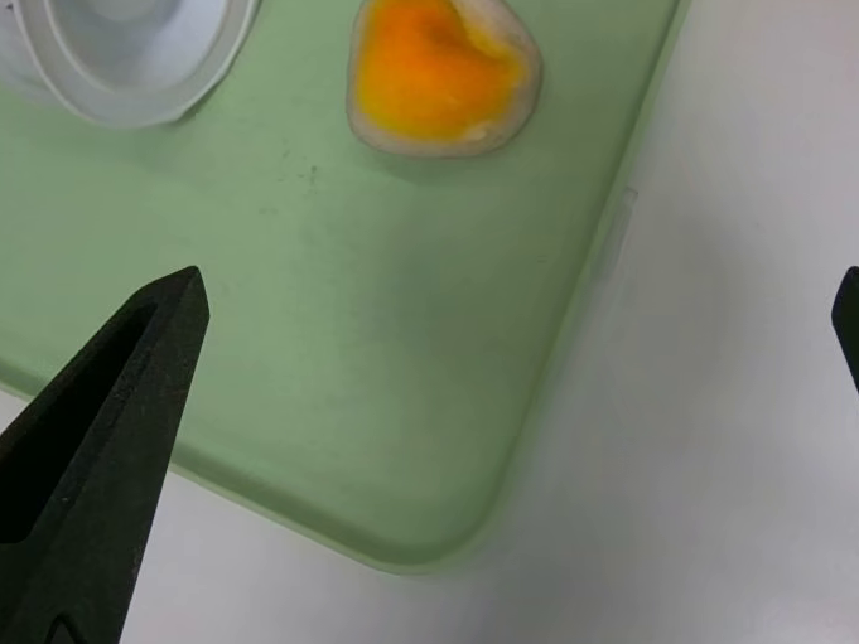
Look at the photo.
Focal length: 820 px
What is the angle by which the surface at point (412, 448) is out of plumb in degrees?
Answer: 90 deg
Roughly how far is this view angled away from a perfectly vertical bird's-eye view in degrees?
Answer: 20 deg
